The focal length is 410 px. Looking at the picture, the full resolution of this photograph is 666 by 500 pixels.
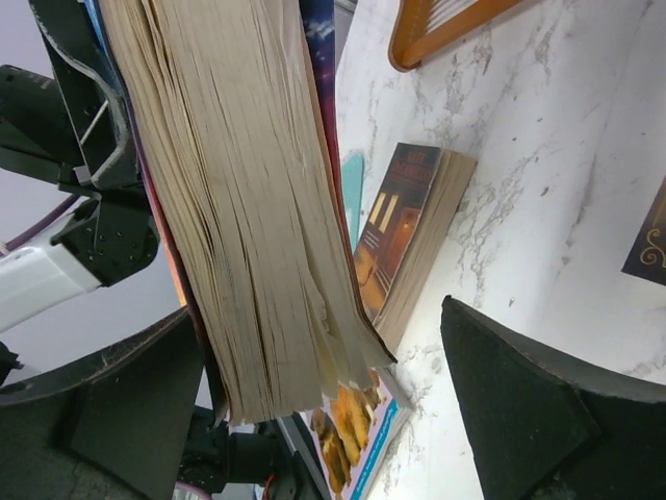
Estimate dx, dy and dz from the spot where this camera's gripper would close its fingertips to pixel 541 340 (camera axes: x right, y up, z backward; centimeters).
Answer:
(13.3, -3.5, -10.2)

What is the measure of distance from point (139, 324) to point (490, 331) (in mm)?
784

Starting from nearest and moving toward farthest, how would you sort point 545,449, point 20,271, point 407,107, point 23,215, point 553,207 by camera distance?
point 545,449, point 553,207, point 20,271, point 407,107, point 23,215

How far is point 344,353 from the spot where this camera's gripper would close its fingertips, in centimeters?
3.5

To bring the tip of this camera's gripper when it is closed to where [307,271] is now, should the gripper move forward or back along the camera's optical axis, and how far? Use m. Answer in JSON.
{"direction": "back", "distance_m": 0.043}

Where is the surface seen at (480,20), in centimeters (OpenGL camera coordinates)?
(13.9, 21.4, -37.5)

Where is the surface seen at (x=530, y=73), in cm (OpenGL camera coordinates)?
(15.6, 13.9, -31.6)

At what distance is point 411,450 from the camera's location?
1.084ft

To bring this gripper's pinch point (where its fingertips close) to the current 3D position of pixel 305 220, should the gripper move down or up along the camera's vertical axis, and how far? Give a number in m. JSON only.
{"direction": "up", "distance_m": 0.029}

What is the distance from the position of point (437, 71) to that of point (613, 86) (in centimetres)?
22.3

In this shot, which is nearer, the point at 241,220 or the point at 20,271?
the point at 241,220

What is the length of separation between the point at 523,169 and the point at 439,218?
80mm

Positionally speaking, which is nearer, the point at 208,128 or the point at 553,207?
the point at 208,128

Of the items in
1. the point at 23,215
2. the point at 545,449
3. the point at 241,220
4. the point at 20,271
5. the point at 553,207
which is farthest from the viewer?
the point at 23,215

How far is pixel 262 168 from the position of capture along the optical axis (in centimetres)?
9.8

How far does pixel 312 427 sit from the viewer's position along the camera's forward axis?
0.492 m

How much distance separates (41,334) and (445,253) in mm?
726

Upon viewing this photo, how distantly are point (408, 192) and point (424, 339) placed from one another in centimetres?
13.7

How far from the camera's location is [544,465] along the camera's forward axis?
78 mm

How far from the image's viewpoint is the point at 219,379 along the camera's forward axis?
4.08 inches

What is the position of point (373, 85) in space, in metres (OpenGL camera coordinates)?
(0.062, 0.243, -0.597)

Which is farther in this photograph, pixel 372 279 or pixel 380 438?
pixel 372 279

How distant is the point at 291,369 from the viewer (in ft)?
0.355

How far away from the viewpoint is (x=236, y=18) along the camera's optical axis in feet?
0.299

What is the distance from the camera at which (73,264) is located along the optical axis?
32.0cm

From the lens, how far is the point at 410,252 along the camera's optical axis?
1.176 ft

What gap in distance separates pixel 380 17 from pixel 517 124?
42.5 cm
